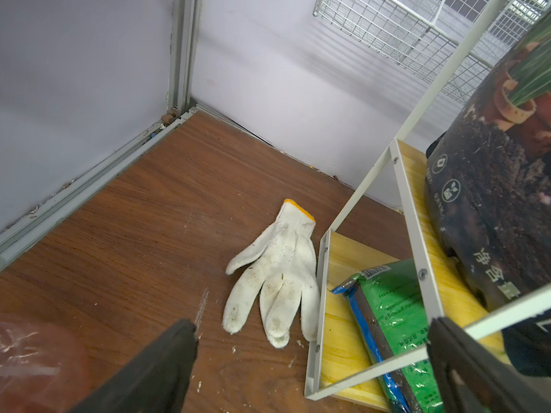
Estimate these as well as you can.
**Question:** in the image, relative to the white glove at <281, 274>, is the green packet at <399, 317> left or right?
**Answer:** right

**Question:** Is advancing the gripper 30 centimetres too little to take its fingertips up to the white glove at <281, 274>? Yes or no?
**Answer:** No

